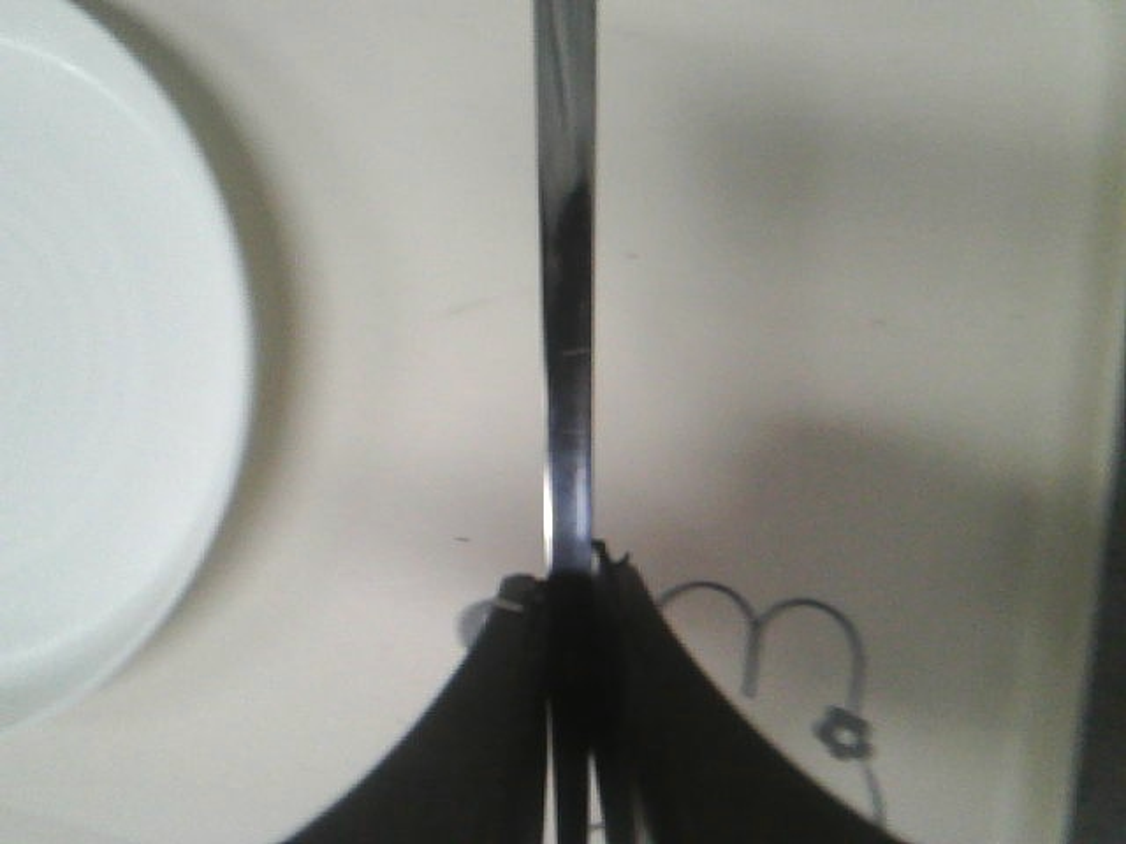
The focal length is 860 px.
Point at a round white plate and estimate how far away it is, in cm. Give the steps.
Position in the image: (124, 315)
Edges: (125, 51), (125, 658)
Size in the image = 658 - 51 = 607 px
Real size: about 13.6 cm
Depth = focal length * real size / size in the image = 860 * 13.6 / 607 = 19.3 cm
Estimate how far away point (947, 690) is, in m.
0.19
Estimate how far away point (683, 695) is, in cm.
8.2
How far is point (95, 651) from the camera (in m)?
0.20
